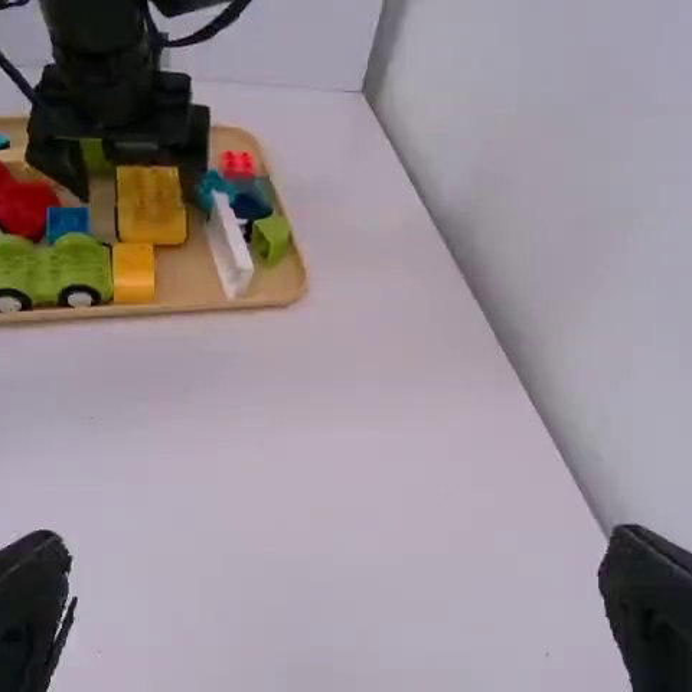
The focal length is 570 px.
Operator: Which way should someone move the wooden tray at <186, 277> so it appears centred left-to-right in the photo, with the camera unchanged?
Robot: right
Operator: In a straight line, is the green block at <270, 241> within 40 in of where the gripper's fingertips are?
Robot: Yes.
